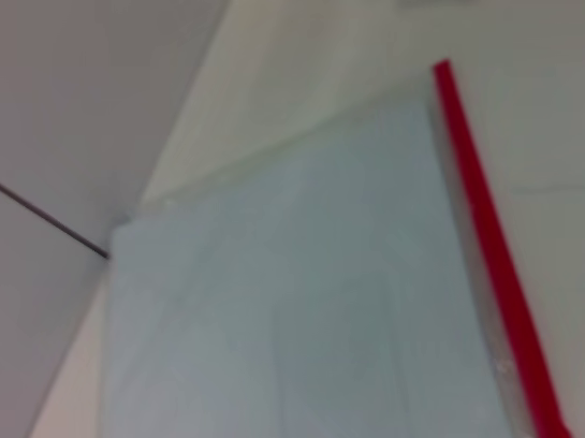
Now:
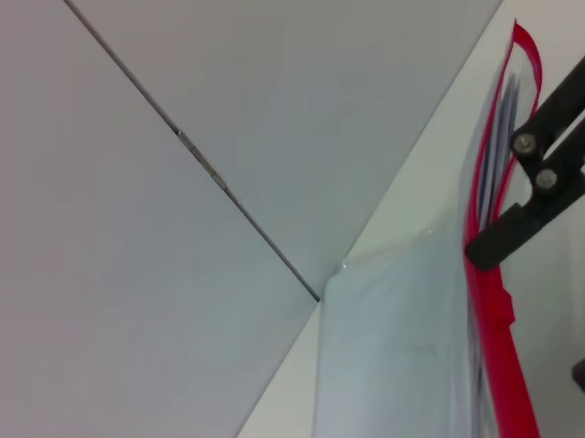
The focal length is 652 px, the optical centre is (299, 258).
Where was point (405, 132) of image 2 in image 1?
[181, 53]
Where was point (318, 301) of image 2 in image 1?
[105, 257]
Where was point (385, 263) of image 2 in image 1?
[176, 205]
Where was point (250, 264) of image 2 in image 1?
[9, 235]
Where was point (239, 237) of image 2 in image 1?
out of view
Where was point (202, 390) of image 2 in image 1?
out of view
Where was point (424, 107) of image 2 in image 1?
[200, 21]
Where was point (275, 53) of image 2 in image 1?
out of view
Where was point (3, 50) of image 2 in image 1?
out of view
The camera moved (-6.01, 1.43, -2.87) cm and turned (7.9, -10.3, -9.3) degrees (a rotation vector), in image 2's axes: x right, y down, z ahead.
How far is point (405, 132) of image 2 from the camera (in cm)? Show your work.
Same point in image 1: (181, 53)
Lens distortion: small
Corrected for the turn = (181, 53) rotated by (-7.9, 10.3, 9.3) degrees = (327, 144)
Shift in x = 327 - 405 = -78 px
Pixels from centre = 327 - 299 = 28 px
Depth = (focal length * move right - pixels from centre * move ahead) / shift = (652 * (-6.01) - 28 * (-2.87)) / (-78) = (-3918.52 - (-80.36)) / (-78) = -3838.16 / (-78) = 49.2 cm
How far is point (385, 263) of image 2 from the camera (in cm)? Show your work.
Same point in image 1: (176, 205)
Lens distortion: small
Corrected for the turn = (176, 205) rotated by (-7.9, 10.3, 9.3) degrees = (297, 286)
Shift in x = 297 - 385 = -88 px
Pixels from centre = 297 - 299 = -2 px
Depth = (focal length * move right - pixels from centre * move ahead) / shift = (652 * (-6.01) - (-2) * (-2.87)) / (-88) = (-3918.52 - 5.74) / (-88) = -3924.26 / (-88) = 44.6 cm
